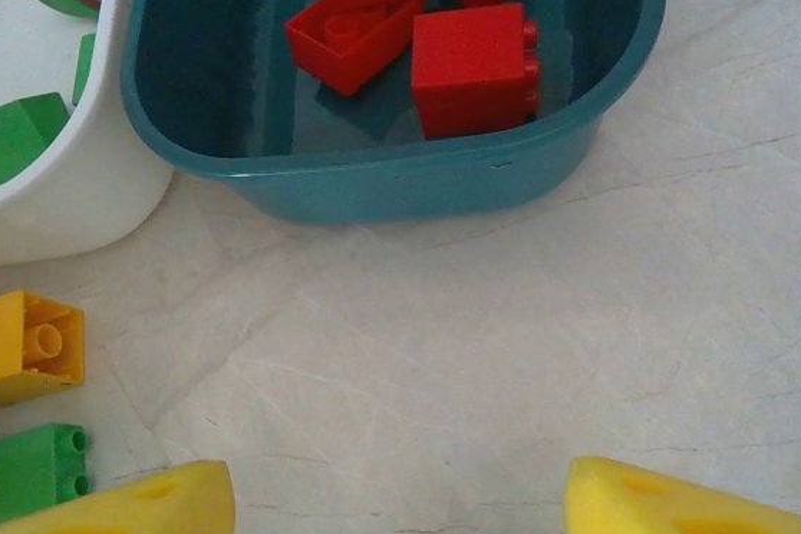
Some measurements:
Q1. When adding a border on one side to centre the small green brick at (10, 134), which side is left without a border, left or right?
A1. right

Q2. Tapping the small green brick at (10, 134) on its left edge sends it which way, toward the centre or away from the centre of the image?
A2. toward the centre

